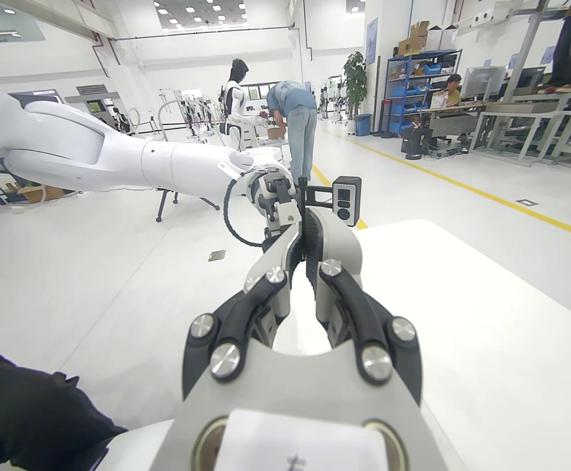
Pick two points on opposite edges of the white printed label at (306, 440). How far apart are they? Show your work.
Actual size ≈ 3.6 cm
Opposite edges: (222, 440), (383, 440)
Apparent size = 383 - 222 = 161 px
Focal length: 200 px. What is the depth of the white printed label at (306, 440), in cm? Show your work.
Distance = focal length · actual size / apparent size = 200 · 3.6 / 161 = 4.5 cm
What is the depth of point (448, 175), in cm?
266.4
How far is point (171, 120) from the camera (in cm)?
525.1
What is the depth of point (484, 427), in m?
0.26
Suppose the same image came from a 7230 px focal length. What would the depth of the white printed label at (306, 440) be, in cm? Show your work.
Distance = focal length · actual size / apparent size = 7230 · 3.6 / 161 = 161.7 cm
